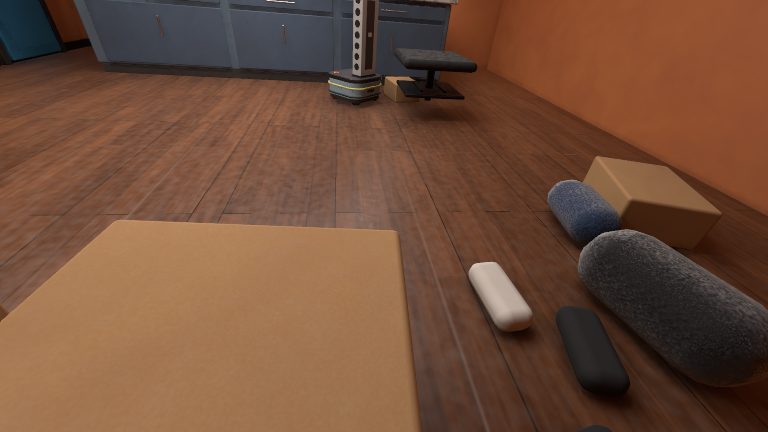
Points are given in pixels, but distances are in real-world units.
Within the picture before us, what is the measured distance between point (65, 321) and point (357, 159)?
1707mm

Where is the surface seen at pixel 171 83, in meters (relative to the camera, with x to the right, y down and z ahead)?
(-2.150, -1.340, 3.177)

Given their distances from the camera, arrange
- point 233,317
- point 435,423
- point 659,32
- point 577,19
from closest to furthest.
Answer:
point 233,317 < point 435,423 < point 659,32 < point 577,19

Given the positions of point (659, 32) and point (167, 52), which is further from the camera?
point (167, 52)

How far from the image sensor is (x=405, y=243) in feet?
4.53

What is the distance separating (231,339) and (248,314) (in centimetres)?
4.3

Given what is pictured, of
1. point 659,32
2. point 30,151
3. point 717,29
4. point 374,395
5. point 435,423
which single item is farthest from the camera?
point 659,32

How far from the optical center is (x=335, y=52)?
3484 millimetres

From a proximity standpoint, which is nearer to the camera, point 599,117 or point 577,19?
point 599,117

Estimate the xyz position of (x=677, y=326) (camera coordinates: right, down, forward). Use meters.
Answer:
(0.835, 0.314, 0.893)

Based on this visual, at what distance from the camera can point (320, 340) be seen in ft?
1.45

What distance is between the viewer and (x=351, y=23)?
10.903ft

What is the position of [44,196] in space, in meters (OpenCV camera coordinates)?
(-1.588, -0.091, 1.469)

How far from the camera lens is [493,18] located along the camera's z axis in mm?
4845

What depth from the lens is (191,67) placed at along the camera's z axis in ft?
11.23

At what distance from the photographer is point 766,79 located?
1.82 metres

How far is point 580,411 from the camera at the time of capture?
2.797 feet

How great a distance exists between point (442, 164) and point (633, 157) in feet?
5.21

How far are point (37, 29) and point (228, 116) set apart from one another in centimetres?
319.9

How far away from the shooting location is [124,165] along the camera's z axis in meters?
1.76

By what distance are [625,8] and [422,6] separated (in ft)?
6.01

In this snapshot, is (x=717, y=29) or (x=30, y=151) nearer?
(x=30, y=151)

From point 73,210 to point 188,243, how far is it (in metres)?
1.31
